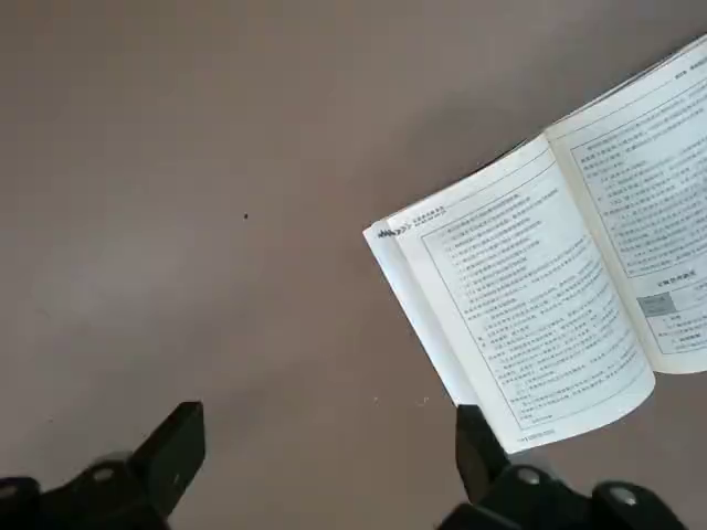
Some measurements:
Q: What's the depth to point (468, 277)? Answer in cm.
A: 33.2 cm
Q: What is the direct line distance between point (211, 490) and point (117, 507)? Answer in cm.
A: 36.5 cm
Q: In terms of depth, which comes first from the camera: point (179, 424) or point (117, 507)?
A: point (117, 507)
Q: For this image, determine the depth of point (429, 284). Answer in cm.
A: 33.8 cm
Q: Going by depth from the camera, is point (90, 115) the nearer one relative to point (211, 490)?
A: yes
